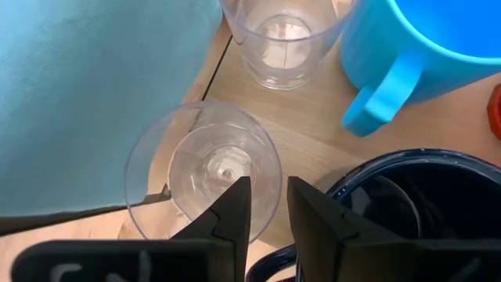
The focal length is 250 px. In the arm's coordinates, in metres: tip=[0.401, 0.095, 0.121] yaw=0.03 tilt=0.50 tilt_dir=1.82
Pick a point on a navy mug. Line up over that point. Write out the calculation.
Navy mug: at (407, 204)
Spot straight below the gripper: (275, 181)
Offset right in the picture ≈ 0.090 m
Offset up in the picture ≈ -0.016 m
Picture right, in the arm's axes = (cos(yaw), sin(yaw)) = (cos(0.03), sin(0.03)) = (1.000, 0.030)
Picture up, in the arm's axes = (-sin(yaw), cos(yaw)) = (-0.030, 1.000)
Move = offset right × picture right + offset up × picture up = 0.090 × (1.000, 0.030) + (-0.016) × (-0.030, 1.000) = (0.090, -0.013) m
New position = tip + move = (0.401, 0.095) + (0.090, -0.013) = (0.491, 0.082) m
Distance to move = √(0.090² + (-0.013)²) = 0.091 m
Already lined up (within 0.02 m)? 0.091 ≥ 0.02, so no
